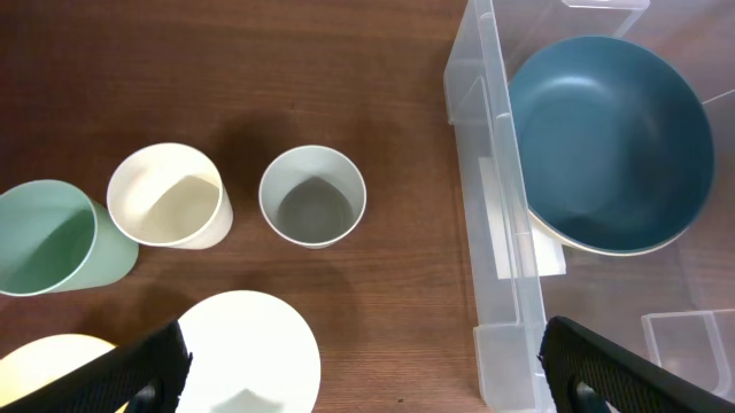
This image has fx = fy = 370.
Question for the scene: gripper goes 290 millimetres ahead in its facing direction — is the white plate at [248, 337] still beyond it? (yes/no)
No
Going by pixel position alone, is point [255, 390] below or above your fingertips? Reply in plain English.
Point [255, 390] appears below the fingertips in the picture.
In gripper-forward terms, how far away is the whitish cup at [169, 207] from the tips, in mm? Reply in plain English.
Measured along the approach axis, the fingertips are short of the whitish cup at [169, 207] by 222 millimetres.
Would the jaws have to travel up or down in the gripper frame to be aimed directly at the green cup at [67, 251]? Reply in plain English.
In the end effector's frame, the vertical direction toward the green cup at [67, 251] is down.
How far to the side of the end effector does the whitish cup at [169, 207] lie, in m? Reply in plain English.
To be in line with the whitish cup at [169, 207], the fingertips should slide 0.175 metres to the left.
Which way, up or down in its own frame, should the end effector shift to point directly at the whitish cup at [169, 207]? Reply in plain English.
In the gripper's own frame, pointing straight at the whitish cup at [169, 207] requires the gripper to move down.
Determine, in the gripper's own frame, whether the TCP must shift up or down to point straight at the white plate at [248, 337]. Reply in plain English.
In the gripper's own frame, the vertical direction toward the white plate at [248, 337] is down.
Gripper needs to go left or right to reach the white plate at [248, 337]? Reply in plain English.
The lateral correction needed for the white plate at [248, 337] is to the left.
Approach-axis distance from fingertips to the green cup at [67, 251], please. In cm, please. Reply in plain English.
In the pointing direction, the distance still to close between the jaws and the green cup at [67, 251] is 19.1 centimetres.
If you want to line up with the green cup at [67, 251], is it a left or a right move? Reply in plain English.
Relative to my fingers, the green cup at [67, 251] is on my left.
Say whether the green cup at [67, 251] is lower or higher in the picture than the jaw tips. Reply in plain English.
In the picture, the green cup at [67, 251] appears higher than the jaw tips.
